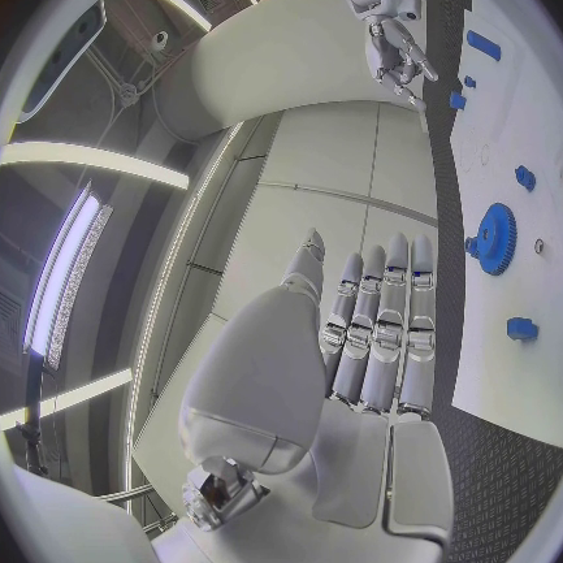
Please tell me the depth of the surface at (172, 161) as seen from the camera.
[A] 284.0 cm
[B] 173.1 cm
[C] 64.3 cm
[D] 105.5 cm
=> B
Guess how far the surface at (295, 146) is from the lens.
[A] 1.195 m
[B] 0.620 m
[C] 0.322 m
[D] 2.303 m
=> A
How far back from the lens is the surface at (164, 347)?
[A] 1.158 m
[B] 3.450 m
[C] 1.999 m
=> C
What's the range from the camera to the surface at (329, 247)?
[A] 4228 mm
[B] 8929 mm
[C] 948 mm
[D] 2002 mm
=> C
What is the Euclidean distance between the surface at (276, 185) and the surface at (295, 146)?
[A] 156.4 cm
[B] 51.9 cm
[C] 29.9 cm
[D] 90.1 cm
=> C
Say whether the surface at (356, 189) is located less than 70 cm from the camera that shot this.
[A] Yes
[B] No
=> B
